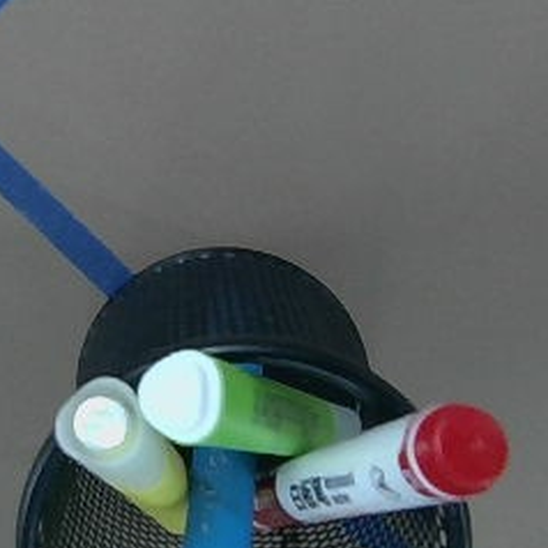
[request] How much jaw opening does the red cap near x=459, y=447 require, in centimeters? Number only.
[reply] 1.3
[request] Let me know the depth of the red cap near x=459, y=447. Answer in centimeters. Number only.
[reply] 14.9
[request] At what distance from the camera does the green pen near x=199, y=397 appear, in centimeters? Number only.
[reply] 17.0
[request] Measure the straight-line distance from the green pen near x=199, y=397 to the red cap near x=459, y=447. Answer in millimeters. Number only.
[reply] 41
